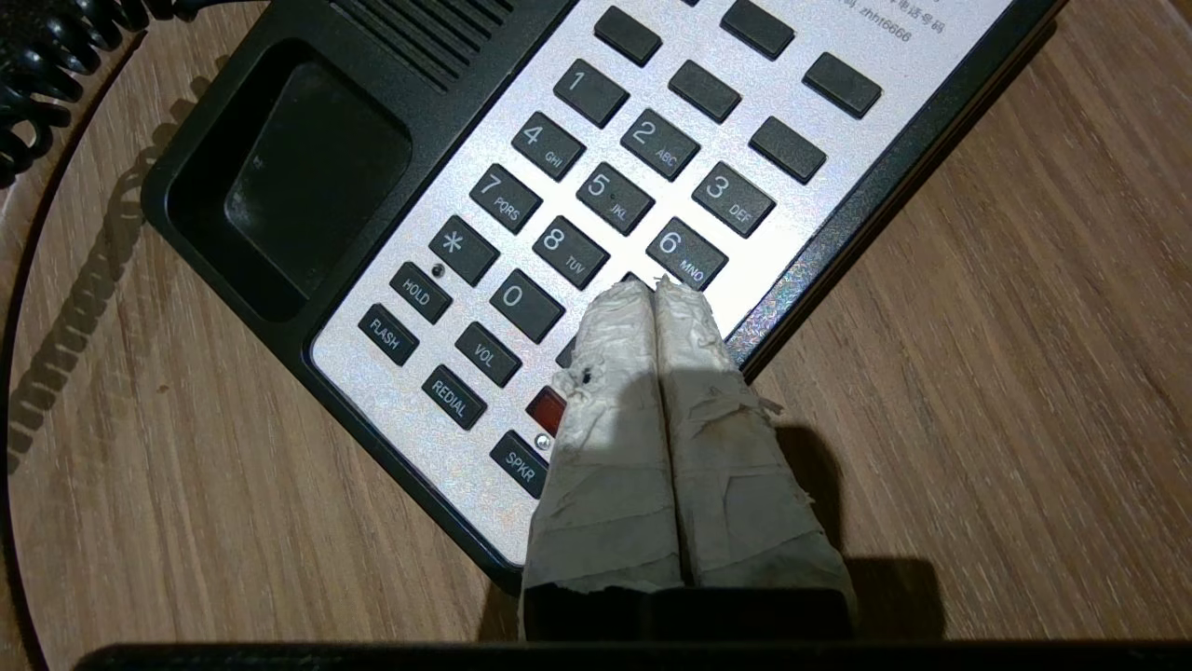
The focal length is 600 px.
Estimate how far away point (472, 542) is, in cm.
13.4
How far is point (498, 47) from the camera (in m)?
0.142
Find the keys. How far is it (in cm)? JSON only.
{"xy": [596, 200], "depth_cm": 13.3}
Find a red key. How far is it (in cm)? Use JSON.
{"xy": [546, 408], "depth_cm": 13.3}
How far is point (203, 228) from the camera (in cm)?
16.3
